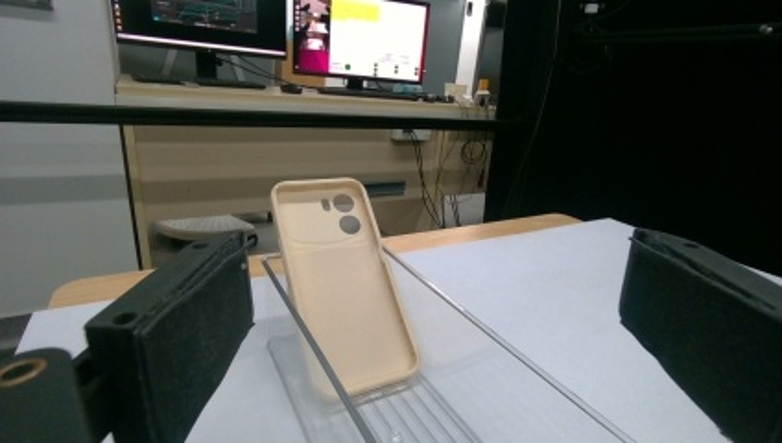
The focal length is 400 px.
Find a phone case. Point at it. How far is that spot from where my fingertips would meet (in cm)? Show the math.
Where the fingertips would meet: at (426, 247), depth ≈ 11.4 cm
Phone case: at (338, 272), depth ≈ 30.7 cm
Forward = object depth - fingertip depth = 30.7 - 11.4 = 19.3 cm
Right of the fingertips ≈ -5.1 cm
Down from the fingertips ≈ 3.1 cm
Straight-line distance = sqrt(forward^2 + right^2 + down^2) = sqrt(19.3^2 + (-5.1)^2 + 3.1^2) = 20.2 cm
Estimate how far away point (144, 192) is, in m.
1.252
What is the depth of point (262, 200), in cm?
146.0
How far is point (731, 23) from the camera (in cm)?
106.5
